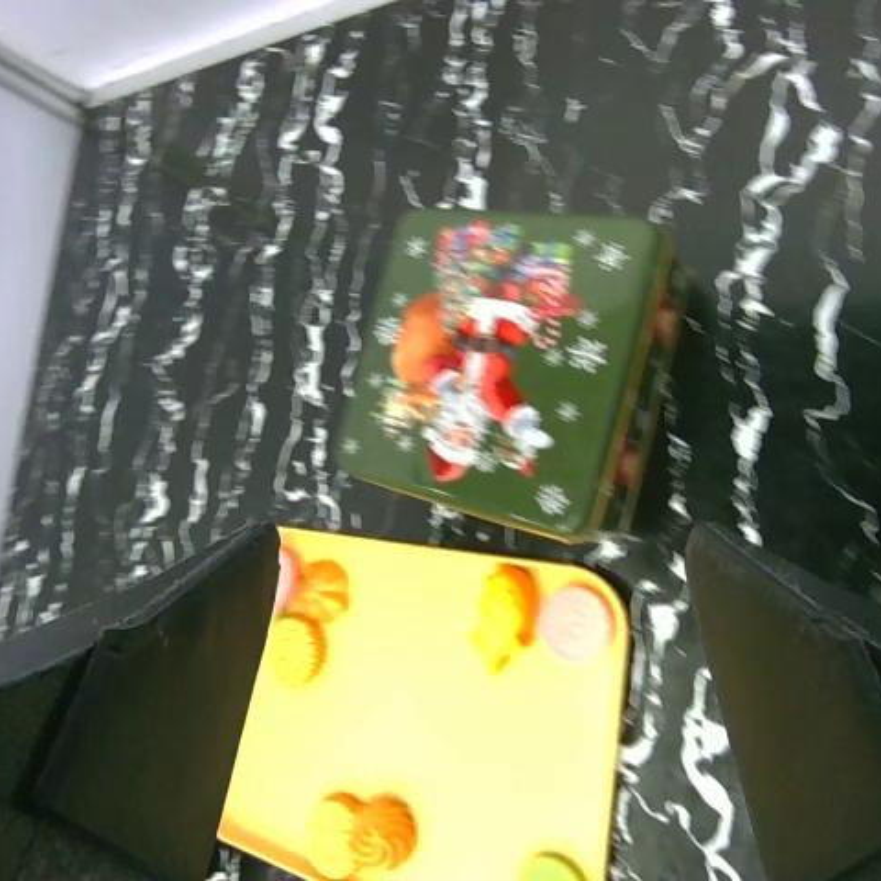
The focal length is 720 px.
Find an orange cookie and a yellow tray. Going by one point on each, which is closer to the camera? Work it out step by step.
Orange cookie: at (294, 652), depth ≈ 49.2 cm
Yellow tray: at (500, 760), depth ≈ 41.7 cm
Depths: 41.7 < 49.2
Closer to the camera: yellow tray
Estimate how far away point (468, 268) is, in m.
0.410
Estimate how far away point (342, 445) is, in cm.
43.7
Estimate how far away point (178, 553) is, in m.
0.587
